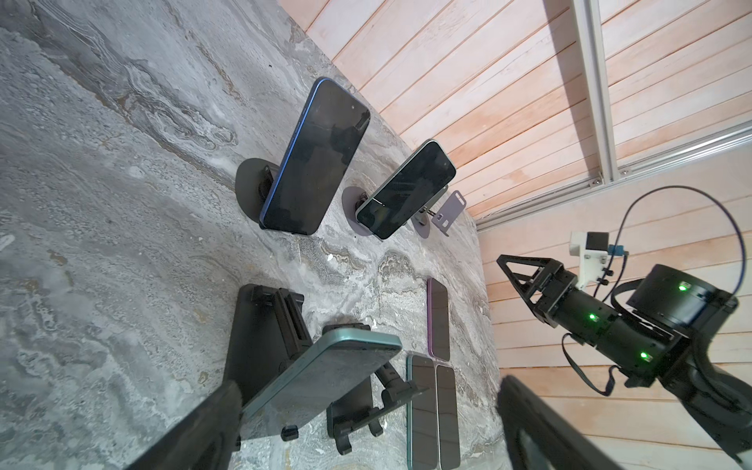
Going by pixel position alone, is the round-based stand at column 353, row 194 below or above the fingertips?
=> In the photo, the round-based stand at column 353, row 194 is above the fingertips.
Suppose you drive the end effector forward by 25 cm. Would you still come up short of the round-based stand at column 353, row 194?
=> yes
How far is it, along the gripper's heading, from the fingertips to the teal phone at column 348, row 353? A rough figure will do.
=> I'd say 2 in.
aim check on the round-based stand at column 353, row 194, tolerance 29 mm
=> no
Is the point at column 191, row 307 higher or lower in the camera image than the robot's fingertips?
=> The point at column 191, row 307 is higher in the camera image.
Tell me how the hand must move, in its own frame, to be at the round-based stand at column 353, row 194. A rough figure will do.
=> Shift 1 in left, 2 in down and 14 in forward.
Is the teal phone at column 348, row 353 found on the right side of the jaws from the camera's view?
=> no
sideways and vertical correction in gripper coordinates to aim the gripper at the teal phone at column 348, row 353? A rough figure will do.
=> In the tool frame, pointing the fingers straight at the teal phone at column 348, row 353 calls for a shift of 1 in left and 2 in down.
